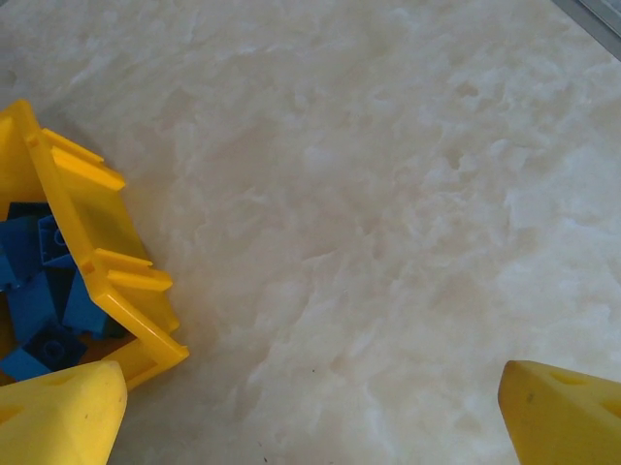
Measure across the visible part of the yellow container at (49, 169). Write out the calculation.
True size ≈ 18.4 cm
Opposite edges: (8, 107), (162, 371)
Apparent size = √((162 − 8)² + (371 − 107)²) = 306 px
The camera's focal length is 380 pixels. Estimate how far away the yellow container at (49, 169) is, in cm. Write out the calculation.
Distance from the camera = focal length × true size ÷ apparent size = 380 × 18.4 ÷ 306 = 22.8 cm
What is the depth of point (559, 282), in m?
0.217
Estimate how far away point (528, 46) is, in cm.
24.9
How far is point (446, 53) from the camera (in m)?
0.260
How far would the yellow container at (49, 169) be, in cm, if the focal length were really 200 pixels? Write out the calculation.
Distance from the camera = focal length × true size ÷ apparent size = 200 × 18.4 ÷ 306 = 12.0 cm
